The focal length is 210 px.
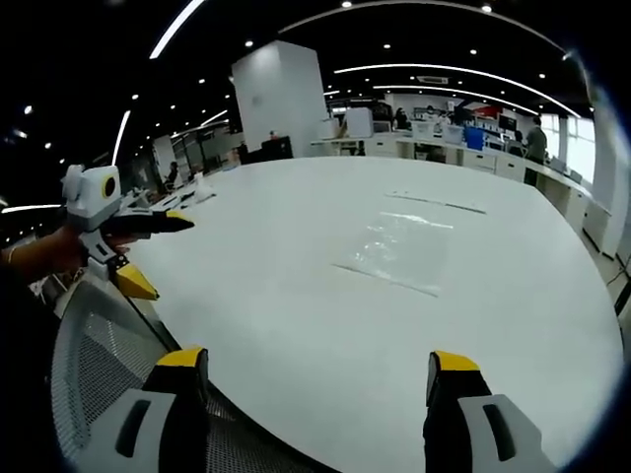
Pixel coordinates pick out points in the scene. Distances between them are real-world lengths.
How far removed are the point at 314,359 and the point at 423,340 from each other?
0.125 m

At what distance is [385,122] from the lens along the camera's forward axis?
271.5cm

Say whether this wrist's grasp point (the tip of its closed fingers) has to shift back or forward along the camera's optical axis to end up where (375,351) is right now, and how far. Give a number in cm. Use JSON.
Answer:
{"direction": "forward", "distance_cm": 7.2}

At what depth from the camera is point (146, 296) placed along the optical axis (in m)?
0.139

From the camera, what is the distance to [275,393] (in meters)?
0.171

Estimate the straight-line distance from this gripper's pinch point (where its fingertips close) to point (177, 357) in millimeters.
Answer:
95

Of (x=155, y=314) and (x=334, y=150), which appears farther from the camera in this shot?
(x=334, y=150)

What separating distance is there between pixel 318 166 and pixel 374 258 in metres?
0.834

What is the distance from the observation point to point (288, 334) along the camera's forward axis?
0.769ft

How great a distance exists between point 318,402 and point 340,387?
2.6 centimetres

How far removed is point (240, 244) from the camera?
0.432 metres

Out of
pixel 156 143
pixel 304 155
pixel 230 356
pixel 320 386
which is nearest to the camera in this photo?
pixel 320 386

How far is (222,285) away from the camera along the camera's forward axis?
32.6 cm

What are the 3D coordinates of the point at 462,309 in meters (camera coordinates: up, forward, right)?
(-0.079, 0.215, 0.191)

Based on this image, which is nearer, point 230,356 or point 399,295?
point 230,356

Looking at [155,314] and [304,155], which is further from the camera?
[304,155]

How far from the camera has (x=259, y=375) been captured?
0.190 m

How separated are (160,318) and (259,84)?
2882 millimetres

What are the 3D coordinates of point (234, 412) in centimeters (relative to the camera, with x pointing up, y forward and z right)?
(-16.6, 15.2, -8.4)

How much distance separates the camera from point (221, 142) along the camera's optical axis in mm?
4607

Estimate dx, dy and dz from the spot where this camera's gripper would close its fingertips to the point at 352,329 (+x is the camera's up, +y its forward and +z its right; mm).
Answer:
(-38, 101, 31)

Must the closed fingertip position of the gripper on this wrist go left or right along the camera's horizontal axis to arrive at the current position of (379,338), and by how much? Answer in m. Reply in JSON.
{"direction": "right", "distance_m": 0.059}

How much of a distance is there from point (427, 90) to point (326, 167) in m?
5.704

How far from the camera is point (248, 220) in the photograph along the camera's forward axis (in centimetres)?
53.8

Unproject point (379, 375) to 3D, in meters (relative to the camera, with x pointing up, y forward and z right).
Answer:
(-0.127, 0.175, 0.063)

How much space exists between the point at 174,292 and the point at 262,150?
252.9 cm

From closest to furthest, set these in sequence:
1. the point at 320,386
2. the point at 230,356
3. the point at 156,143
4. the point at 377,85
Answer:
the point at 320,386
the point at 230,356
the point at 156,143
the point at 377,85
